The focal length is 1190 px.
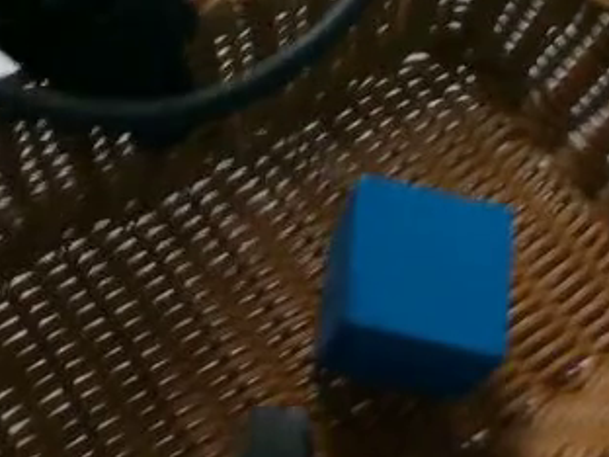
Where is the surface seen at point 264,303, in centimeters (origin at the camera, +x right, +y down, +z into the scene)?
(-1.5, 2.8, 44.3)

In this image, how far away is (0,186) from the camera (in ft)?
1.34

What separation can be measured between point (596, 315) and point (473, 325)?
0.342ft

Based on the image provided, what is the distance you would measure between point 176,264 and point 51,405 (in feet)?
0.23

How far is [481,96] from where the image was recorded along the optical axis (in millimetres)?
484

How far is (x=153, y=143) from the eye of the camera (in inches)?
16.76

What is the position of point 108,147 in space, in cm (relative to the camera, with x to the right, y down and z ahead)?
(-7.0, -2.9, 42.1)

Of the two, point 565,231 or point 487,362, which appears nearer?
point 487,362

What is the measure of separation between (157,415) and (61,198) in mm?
86

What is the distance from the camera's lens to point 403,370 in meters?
0.38

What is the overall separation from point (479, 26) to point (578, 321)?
0.12 meters

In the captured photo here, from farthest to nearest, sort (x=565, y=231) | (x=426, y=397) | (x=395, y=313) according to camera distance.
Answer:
1. (x=565, y=231)
2. (x=426, y=397)
3. (x=395, y=313)

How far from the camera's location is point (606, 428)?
0.35m

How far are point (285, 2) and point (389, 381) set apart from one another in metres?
0.14

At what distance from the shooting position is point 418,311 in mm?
353

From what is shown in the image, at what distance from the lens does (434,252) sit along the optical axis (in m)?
0.36

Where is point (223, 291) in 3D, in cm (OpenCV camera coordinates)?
(-3.0, 2.4, 44.5)

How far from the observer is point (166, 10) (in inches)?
13.08

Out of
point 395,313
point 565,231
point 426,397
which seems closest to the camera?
point 395,313

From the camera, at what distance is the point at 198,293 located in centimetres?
44.7

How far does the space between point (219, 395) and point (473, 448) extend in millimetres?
91

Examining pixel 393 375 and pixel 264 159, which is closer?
pixel 393 375
